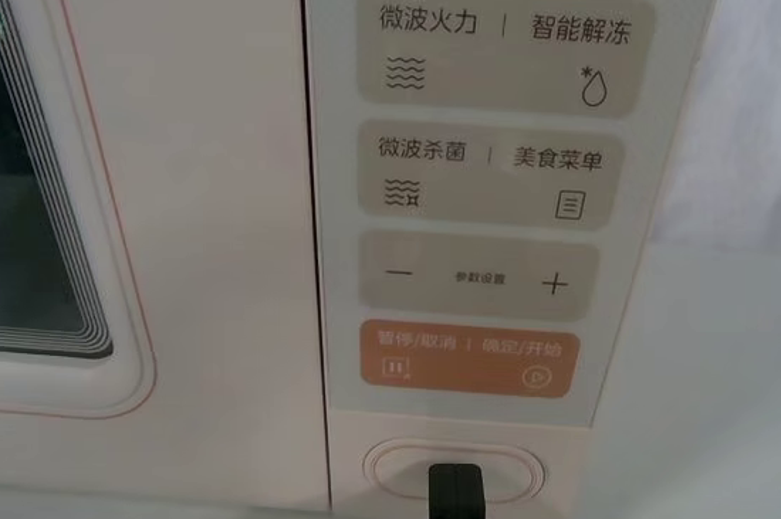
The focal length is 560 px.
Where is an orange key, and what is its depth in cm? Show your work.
Location: (457, 358)
Edge pixels: (360, 351), (575, 367)
Apparent size = sqrt((575 - 360)^2 + (367 - 351)^2) = 216 px
Physical size ≈ 5.9 cm
Depth = focal length * physical size / apparent size = 560 * 5.9 / 216 = 15.3 cm
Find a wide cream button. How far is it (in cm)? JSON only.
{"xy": [399, 467], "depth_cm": 17.8}
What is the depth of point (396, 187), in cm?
12.8
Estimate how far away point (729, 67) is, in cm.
42.8
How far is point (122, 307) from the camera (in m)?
0.153
